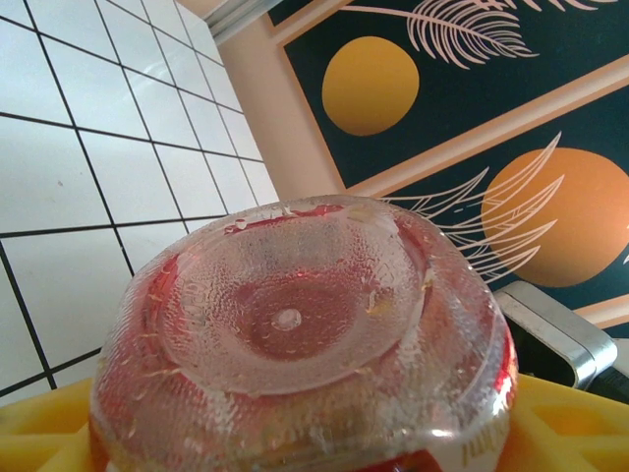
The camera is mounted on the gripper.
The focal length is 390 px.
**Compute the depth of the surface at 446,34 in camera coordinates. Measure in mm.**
664 mm

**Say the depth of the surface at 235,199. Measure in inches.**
22.9 in

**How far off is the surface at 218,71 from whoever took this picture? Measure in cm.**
71.0 cm

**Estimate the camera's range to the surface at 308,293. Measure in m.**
0.081 m

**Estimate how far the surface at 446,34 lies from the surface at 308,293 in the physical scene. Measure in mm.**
724 mm

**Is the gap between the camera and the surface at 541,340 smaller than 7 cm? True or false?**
false

